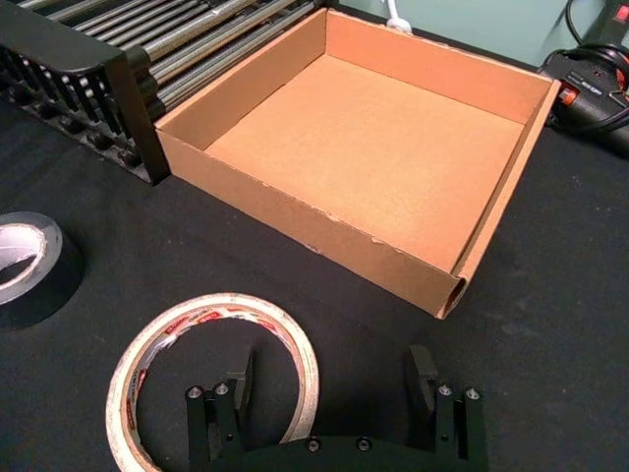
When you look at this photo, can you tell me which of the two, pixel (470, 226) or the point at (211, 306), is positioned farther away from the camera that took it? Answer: Pixel (470, 226)
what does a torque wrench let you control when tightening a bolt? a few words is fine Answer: how tight the bolt gets
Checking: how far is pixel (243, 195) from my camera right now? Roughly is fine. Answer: 23 cm
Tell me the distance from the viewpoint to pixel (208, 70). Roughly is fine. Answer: 26 cm
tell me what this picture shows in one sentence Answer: a gripper's black fingers reach over a dark cloth where an empty cardboard box sits among rolls of tape, a set of metal rollers and a corded black tool.
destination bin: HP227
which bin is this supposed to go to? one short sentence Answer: it's supposed to go to bin HP227.
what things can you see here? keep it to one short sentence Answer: an open cardboard box, two rolls of tape, a black rack with metal rollers, a black tool with a cord, and gripper fingers.
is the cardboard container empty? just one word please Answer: yes
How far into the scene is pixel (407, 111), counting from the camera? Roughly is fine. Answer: 31 cm
